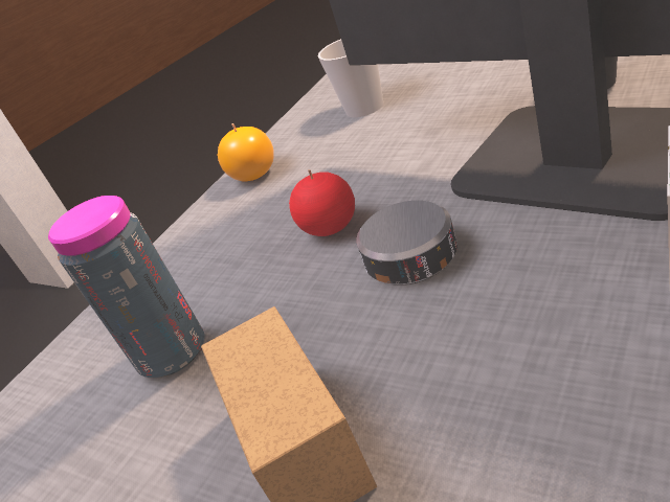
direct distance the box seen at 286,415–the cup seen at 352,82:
21 in.
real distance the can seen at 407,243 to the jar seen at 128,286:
9 in.
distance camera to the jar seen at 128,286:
20 in.
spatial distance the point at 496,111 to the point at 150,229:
64 in.
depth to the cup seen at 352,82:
32 in.
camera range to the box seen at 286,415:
15 in.
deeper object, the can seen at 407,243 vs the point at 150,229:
The point at 150,229.
